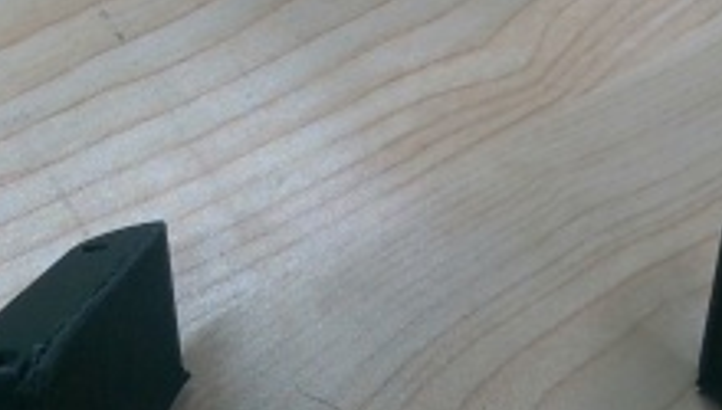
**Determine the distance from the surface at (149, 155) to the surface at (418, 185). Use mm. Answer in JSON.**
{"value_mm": 45}

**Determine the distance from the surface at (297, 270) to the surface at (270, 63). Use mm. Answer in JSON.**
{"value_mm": 42}

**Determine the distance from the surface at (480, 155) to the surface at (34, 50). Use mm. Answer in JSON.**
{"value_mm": 83}

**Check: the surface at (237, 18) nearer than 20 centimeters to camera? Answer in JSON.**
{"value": true}

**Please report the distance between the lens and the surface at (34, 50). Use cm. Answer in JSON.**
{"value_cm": 13.3}

